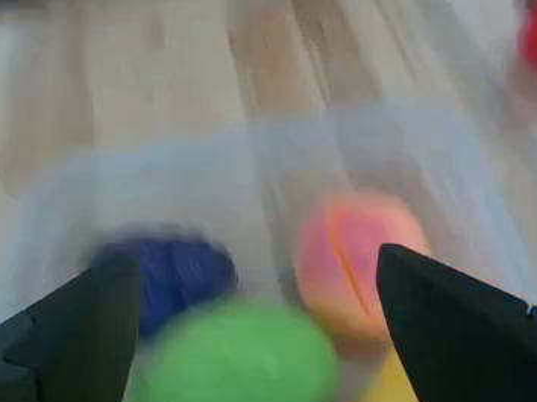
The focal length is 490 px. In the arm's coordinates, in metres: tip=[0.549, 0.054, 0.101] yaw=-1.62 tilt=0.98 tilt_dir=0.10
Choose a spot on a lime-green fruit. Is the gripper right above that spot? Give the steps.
Lime-green fruit: pixel (240, 375)
Where the gripper would land: (287, 343)
Error right in the image ~ -0.016 m
Error up in the image ~ -0.010 m
Image right, in the arm's axes = (cos(yaw), sin(yaw)) = (cos(-1.62), sin(-1.62)) = (-0.049, -0.999)
Image up, in the arm's axes = (-sin(yaw), cos(yaw)) = (0.999, -0.049)
Move = error right * image right + error up * image up = -0.016 * (-0.049, -0.999) + (-0.010) * (0.999, -0.049) = (-0.009, 0.016) m
Target = tip + move = (0.549, 0.054) + (-0.009, 0.016) = (0.540, 0.070) m
Length of the move = sqrt((-0.009)**2 + 0.016**2) = 0.018 m
Lined up (within 0.02 m)? 0.018 < 0.02, so yes
